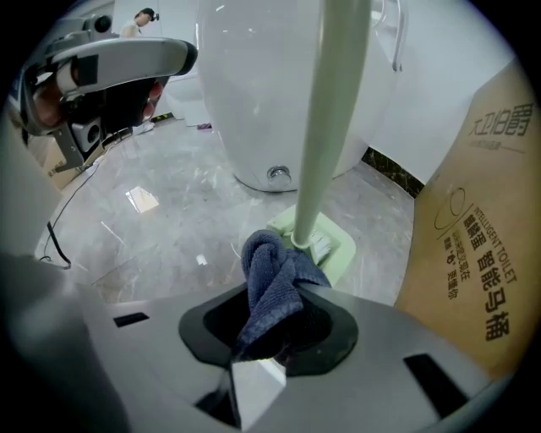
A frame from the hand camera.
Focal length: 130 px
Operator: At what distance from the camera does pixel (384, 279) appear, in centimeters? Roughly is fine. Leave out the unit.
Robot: 21
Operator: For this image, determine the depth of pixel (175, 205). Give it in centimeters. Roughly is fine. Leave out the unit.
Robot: 28
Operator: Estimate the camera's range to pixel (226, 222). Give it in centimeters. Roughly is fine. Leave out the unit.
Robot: 27
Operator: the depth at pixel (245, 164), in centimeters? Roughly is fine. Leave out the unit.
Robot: 29
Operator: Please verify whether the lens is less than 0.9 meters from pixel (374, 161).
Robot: Yep
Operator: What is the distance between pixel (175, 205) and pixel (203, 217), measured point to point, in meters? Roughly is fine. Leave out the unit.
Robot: 0.10
